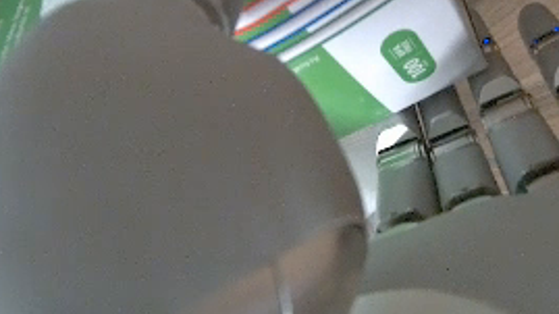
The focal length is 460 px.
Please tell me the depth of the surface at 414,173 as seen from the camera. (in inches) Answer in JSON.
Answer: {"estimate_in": 5.0}
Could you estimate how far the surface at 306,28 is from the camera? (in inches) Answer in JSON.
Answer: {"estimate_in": 4.6}
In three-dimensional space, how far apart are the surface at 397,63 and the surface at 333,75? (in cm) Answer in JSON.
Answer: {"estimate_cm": 1.9}
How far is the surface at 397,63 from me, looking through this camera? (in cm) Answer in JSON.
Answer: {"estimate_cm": 12.6}
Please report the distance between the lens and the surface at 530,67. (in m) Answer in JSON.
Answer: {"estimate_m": 0.275}
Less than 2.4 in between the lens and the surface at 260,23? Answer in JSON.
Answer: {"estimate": false}
